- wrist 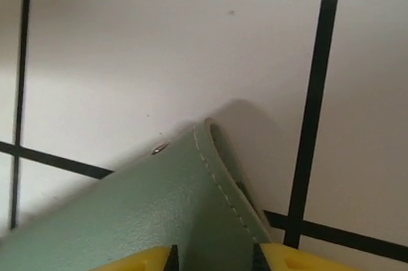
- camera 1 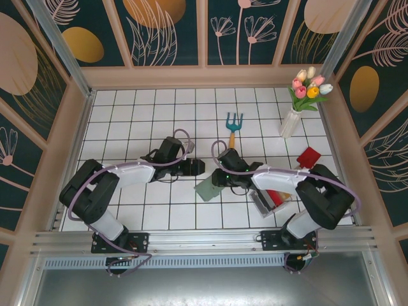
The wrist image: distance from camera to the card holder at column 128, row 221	0.104m
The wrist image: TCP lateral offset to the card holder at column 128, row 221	0.023m to the left
